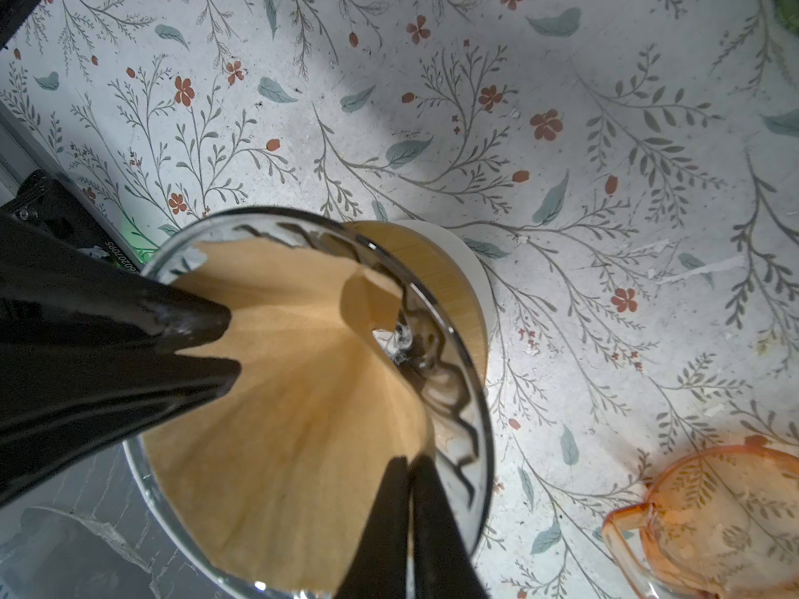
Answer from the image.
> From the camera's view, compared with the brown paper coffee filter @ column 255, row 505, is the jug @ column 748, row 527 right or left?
right
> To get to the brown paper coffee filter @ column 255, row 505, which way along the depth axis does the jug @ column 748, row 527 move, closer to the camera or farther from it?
closer
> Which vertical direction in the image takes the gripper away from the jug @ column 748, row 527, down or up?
up
